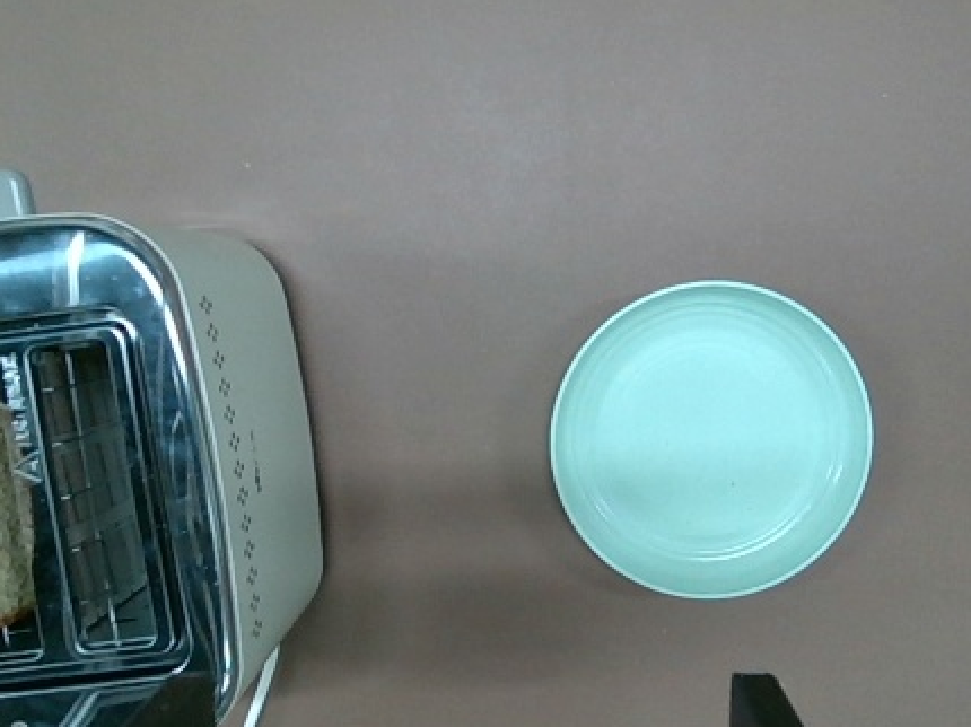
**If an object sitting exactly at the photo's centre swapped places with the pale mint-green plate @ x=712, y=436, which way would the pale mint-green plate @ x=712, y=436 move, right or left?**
left

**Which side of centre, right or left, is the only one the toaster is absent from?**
right

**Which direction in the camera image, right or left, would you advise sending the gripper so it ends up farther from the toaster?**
right

